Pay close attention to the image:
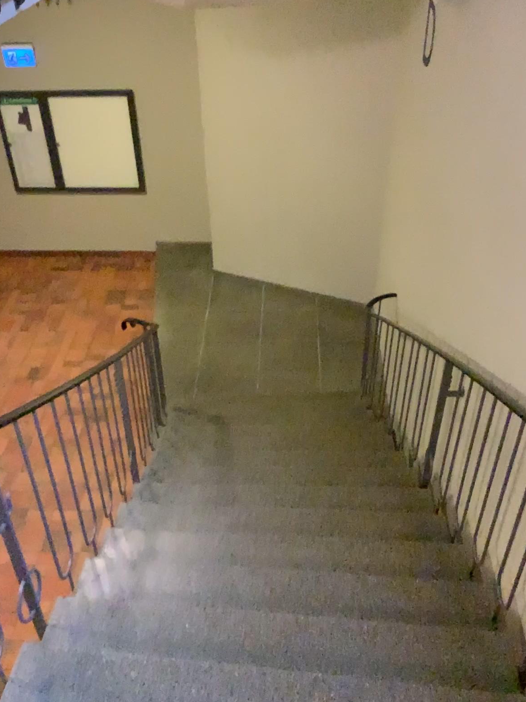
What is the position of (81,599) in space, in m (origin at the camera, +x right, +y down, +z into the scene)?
(-0.68, 0.93, 2.69)

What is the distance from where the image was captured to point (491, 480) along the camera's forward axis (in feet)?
9.54

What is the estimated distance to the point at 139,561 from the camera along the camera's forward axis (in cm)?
304

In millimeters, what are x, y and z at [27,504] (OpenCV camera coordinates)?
(-839, 547, 2554)

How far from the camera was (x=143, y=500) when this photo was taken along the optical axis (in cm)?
377

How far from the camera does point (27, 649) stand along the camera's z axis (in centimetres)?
226

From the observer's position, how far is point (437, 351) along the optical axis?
3.84 m

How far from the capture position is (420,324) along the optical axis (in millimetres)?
4671

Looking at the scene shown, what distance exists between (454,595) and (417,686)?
62 centimetres

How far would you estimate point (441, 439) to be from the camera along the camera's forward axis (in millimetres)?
3812

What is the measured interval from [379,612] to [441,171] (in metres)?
2.62

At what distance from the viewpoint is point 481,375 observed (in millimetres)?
3065

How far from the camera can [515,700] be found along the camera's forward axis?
2218 millimetres

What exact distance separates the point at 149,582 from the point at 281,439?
2.05 m

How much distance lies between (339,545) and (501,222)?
1.56 metres

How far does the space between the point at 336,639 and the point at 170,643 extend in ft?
1.87

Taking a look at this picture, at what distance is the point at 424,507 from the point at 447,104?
221 centimetres

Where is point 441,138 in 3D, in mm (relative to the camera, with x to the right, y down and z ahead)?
(1035, -1235, 4269)
